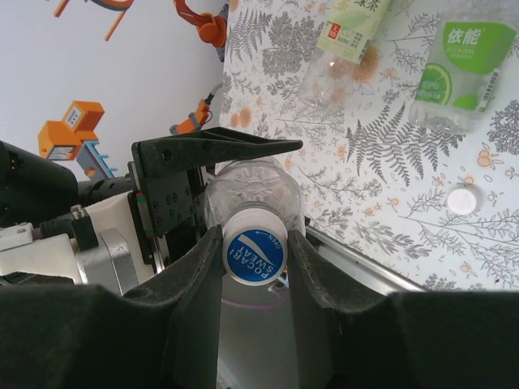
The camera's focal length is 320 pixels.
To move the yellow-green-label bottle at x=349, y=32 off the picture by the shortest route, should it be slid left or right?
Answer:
Right.
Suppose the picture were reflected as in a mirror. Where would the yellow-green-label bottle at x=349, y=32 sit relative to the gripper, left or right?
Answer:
Left.
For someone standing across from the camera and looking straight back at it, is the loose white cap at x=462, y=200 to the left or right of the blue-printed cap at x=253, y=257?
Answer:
Left.
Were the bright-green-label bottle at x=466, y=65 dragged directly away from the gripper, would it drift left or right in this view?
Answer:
Right.
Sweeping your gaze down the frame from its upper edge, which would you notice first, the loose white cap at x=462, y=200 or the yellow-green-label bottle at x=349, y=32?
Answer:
The yellow-green-label bottle.
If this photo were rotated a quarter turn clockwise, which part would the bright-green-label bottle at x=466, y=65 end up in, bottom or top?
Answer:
Bottom.
